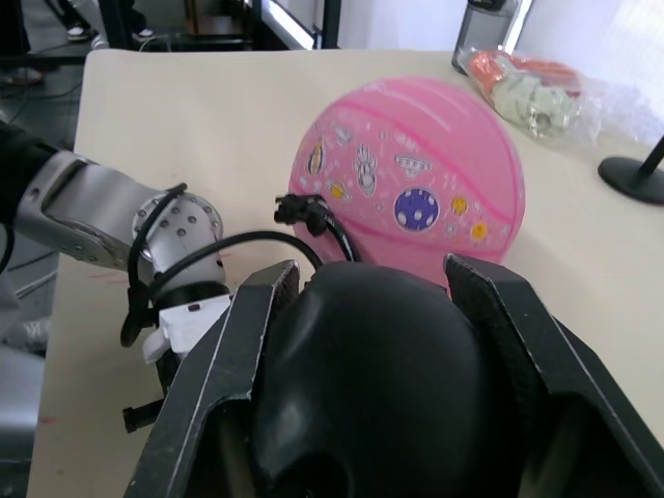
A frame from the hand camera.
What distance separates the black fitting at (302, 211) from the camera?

It's about 9.4 inches away.

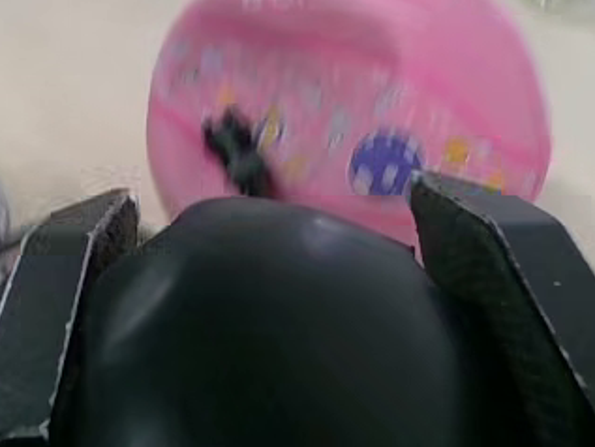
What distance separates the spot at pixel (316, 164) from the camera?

It's about 10.2 inches away.

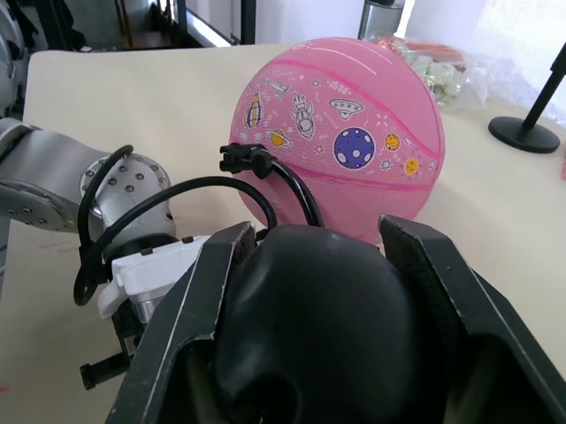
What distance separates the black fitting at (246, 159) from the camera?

It's about 8.1 inches away.

